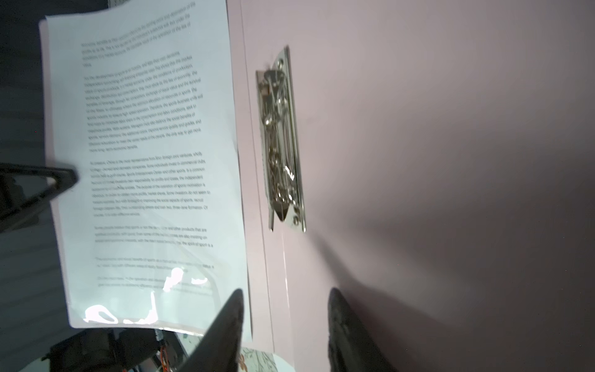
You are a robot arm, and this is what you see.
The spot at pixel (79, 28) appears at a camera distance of 220 millimetres.
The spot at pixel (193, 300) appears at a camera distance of 194 millimetres.
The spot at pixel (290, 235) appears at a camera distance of 143 millimetres.
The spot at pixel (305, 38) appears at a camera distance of 111 millimetres.
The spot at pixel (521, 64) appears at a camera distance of 61 millimetres.
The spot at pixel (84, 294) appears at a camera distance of 231 millimetres.
